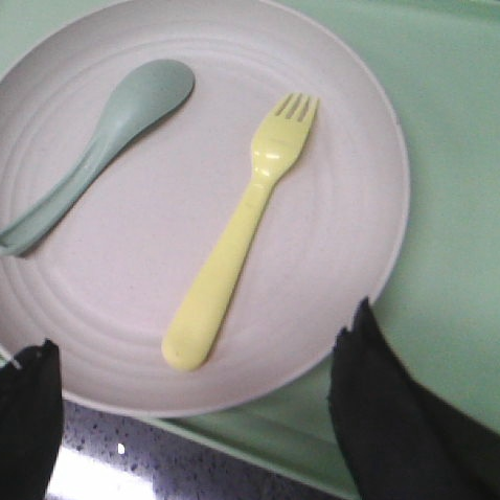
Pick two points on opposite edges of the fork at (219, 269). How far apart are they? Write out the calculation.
Real size: about 16.0 cm
Edges: (175, 367), (300, 93)
Size in the image = sqrt((300 - 175)^2 + (367 - 93)^2) = 301 px
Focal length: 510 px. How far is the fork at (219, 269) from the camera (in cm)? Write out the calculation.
Distance = focal length * real size / size in the image = 510 * 16.0 / 301 = 27.1 cm
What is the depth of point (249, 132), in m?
0.28
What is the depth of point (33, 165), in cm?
28.8
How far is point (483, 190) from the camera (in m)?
0.26
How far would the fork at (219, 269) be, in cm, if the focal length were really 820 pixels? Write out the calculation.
Distance = focal length * real size / size in the image = 820 * 16.0 / 301 = 43.6 cm
